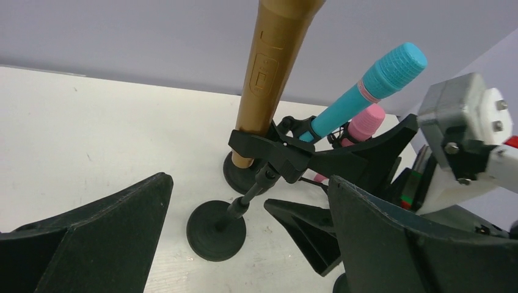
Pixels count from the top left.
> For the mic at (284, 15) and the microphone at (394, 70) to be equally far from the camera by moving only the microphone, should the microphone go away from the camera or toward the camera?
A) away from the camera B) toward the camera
B) toward the camera
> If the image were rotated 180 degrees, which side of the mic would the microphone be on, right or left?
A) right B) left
B) left
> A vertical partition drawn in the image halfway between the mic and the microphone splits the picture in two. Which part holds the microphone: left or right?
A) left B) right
B) right
